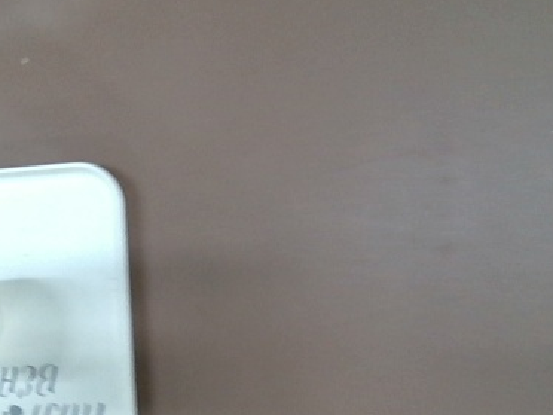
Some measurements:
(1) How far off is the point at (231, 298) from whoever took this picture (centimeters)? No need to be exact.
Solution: It's about 41 cm away.
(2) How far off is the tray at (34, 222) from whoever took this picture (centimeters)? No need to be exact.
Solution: It's about 41 cm away.
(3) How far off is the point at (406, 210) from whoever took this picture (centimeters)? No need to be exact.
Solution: It's about 41 cm away.
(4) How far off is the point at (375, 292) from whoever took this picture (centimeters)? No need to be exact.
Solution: It's about 41 cm away.
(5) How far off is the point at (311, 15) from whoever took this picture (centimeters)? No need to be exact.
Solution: It's about 42 cm away.
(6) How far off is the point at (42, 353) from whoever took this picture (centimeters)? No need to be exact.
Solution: It's about 41 cm away.
